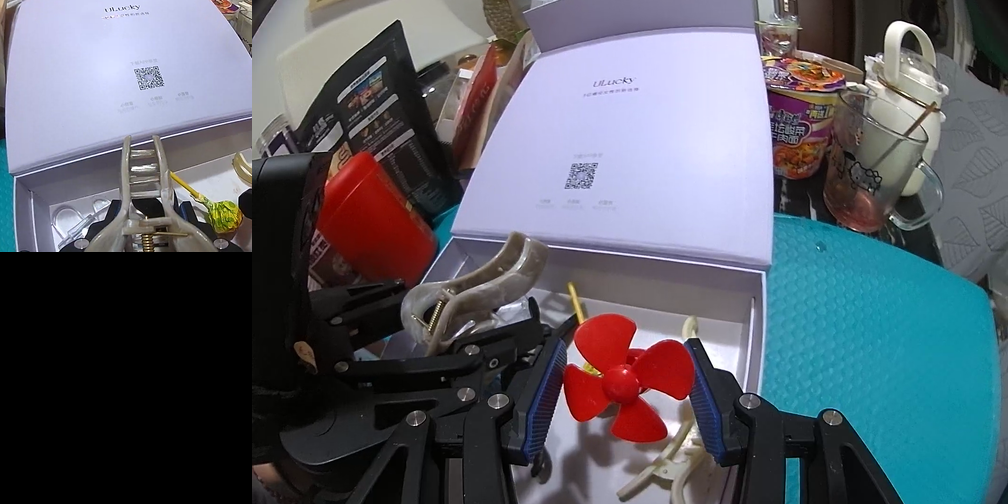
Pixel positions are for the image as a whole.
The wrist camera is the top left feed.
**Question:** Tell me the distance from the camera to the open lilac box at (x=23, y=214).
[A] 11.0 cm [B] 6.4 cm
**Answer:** [A] 11.0 cm

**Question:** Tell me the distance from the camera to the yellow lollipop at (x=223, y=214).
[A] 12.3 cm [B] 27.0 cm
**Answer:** [A] 12.3 cm

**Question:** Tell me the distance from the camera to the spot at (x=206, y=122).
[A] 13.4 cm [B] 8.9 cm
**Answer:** [A] 13.4 cm

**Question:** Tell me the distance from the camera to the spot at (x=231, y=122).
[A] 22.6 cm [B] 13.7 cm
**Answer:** [B] 13.7 cm

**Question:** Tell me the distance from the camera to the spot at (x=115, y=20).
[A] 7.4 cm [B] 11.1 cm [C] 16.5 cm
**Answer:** [C] 16.5 cm

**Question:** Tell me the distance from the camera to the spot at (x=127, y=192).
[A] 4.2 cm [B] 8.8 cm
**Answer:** [B] 8.8 cm

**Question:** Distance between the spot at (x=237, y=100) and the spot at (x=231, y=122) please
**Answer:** 2.1 cm.

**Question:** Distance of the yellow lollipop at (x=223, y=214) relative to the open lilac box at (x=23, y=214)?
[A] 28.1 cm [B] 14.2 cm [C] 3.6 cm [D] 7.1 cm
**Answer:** [B] 14.2 cm

